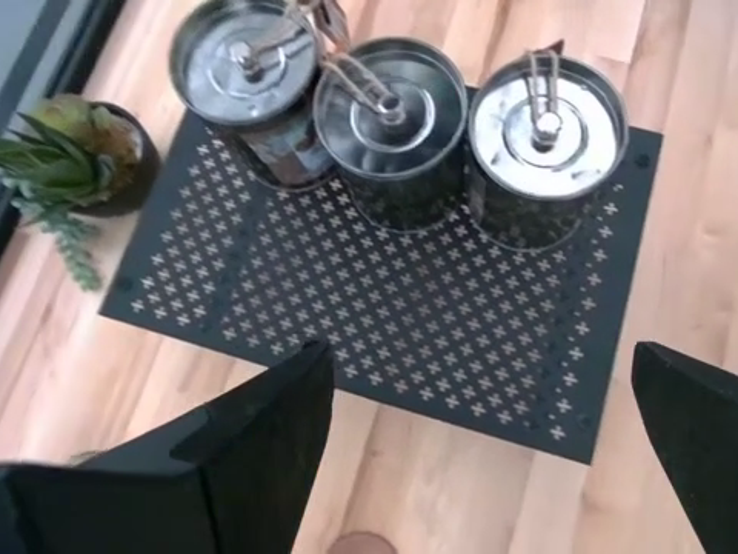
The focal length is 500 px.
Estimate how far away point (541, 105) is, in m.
0.24
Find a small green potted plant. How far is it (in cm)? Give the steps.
Location: (76, 163)
Edges: (24, 216), (142, 127)
Size in the image = sqrt((142 - 24)^2 + (216 - 127)^2) = 148 px
Real size ≈ 11.8 cm
Depth = focal length * real size / size in the image = 500 * 11.8 / 148 = 39.9 cm
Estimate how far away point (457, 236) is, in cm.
32.0
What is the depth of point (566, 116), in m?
0.24
